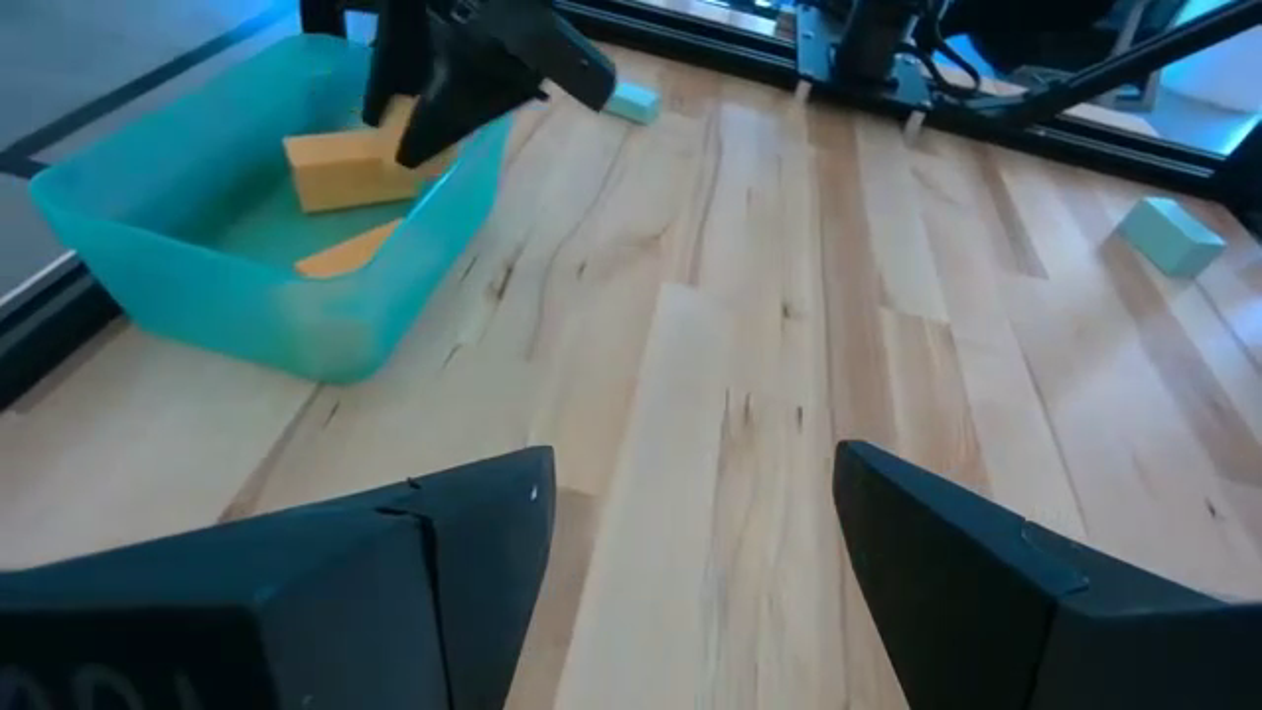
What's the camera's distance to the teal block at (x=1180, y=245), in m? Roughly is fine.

~0.47 metres

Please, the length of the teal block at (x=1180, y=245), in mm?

~67 millimetres

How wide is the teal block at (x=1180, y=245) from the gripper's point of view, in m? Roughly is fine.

~0.05 metres

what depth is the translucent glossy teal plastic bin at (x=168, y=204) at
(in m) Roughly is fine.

~0.28 metres

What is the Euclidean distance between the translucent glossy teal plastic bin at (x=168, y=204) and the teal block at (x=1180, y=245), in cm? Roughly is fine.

~64 centimetres

